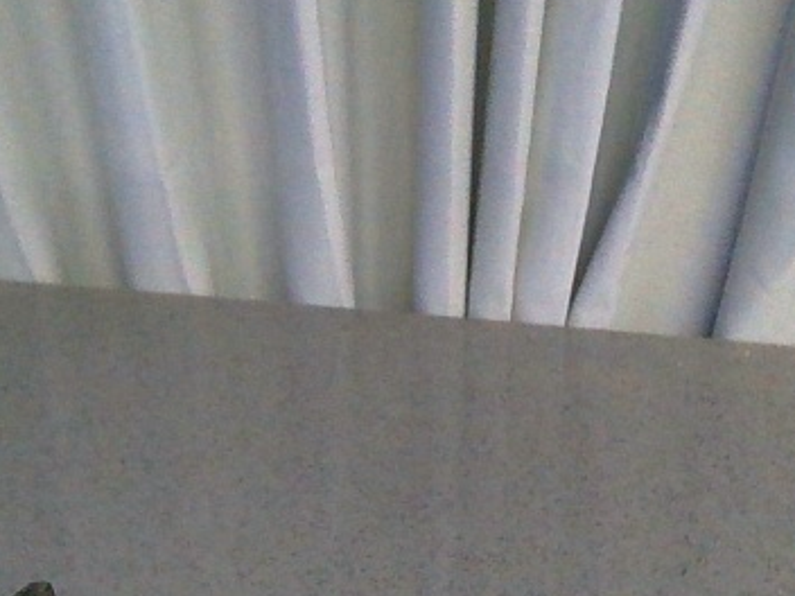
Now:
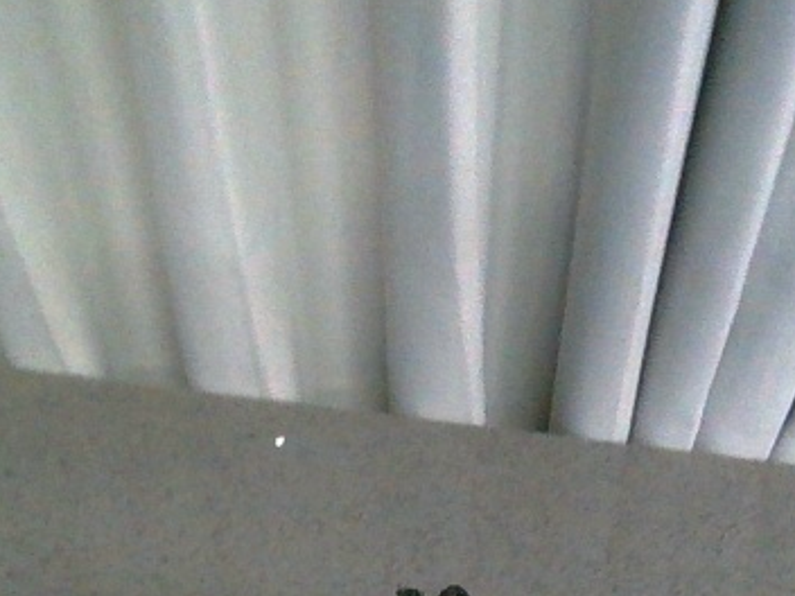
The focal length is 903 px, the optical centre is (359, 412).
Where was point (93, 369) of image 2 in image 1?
[54, 278]
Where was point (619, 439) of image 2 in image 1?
[456, 314]
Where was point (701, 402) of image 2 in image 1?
[510, 280]
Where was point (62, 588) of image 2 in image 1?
[19, 406]
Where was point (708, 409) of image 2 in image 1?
[515, 285]
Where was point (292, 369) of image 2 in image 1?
[210, 273]
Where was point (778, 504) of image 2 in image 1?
[568, 355]
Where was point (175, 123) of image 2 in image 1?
[111, 70]
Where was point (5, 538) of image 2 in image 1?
out of view
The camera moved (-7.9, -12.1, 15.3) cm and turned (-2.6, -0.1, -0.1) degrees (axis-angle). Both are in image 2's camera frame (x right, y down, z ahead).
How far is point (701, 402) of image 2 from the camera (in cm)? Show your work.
In image 1: (510, 280)
Lens distortion: small
Corrected for the turn = (510, 280) rotated by (2.6, 0.1, 0.1) degrees = (513, 238)
Shift in x = 513 - 701 = -188 px
Pixels from centre = 513 - 359 = 154 px
Depth = (focal length × move right - pixels from centre × move ahead) / shift = (903 × (-7.9) - 154 × 15.3) / (-188) = (-7133.7 - 2356.2) / (-188) = -9489.9 / (-188) = 50.5 cm
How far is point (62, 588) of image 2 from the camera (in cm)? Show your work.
In image 1: (19, 406)
Lens distortion: small
Corrected for the turn = (19, 406) rotated by (2.6, 0.1, 0.1) degrees = (20, 364)
Shift in y = 364 - 588 = -224 px
Pixels from centre = 364 - 412 = -48 px
Depth = (focal length × move down - pixels from centre × move ahead) / shift = (903 × (-12.1) - (-48) × 15.3) / (-224) = (-10926.3 - (-734.4)) / (-224) = -10191.9 / (-224) = 45.5 cm
